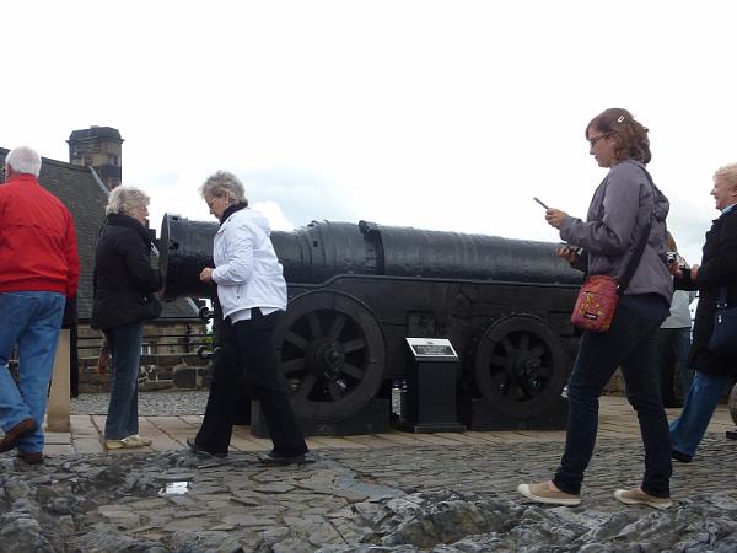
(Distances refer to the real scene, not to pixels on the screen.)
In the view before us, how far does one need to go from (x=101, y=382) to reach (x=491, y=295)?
747cm

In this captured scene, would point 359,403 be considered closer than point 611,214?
No

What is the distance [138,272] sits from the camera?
626 cm

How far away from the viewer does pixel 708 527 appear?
2.99 meters

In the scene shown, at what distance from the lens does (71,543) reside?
3.54 m

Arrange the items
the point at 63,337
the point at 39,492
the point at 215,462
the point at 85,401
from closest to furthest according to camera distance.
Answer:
the point at 39,492, the point at 215,462, the point at 63,337, the point at 85,401

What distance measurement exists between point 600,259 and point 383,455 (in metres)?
2.46

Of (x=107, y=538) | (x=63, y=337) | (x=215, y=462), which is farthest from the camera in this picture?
(x=63, y=337)

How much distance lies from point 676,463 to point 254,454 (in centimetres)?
260

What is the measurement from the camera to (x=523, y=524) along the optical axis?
347cm

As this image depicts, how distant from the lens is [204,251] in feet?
23.8

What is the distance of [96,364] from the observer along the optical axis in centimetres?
1384

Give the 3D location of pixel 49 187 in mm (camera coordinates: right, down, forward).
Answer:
(-8698, -2431, 25707)

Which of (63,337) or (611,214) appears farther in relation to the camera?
(63,337)

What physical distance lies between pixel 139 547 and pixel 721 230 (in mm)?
3588

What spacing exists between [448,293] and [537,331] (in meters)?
0.88

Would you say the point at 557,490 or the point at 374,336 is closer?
the point at 557,490

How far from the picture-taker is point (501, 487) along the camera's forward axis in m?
4.64

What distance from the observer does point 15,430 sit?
5.16 metres

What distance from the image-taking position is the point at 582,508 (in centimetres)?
396

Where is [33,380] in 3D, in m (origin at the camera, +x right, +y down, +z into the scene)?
(-1.94, 0.60, 5.47)

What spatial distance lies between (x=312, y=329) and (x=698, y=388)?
304cm

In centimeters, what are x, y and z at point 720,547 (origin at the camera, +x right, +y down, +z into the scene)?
(107, 82, 281)
